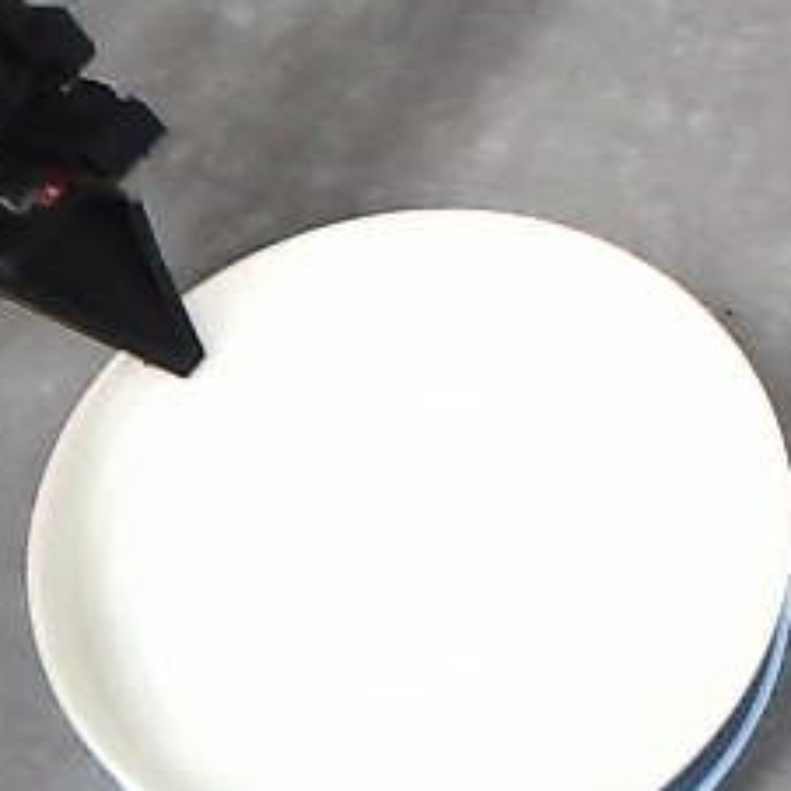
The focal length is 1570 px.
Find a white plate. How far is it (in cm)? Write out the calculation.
Position in the image: (411, 586)
Edges: (29, 547), (789, 547)
Size in the image = 789 − 29 = 760 px
Actual size ≈ 20.2 cm
Depth = focal length × actual size / size in the image = 1570 × 20.2 / 760 = 41.7 cm
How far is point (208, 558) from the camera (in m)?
0.443
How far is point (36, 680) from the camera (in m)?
0.466
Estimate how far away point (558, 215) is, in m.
0.523
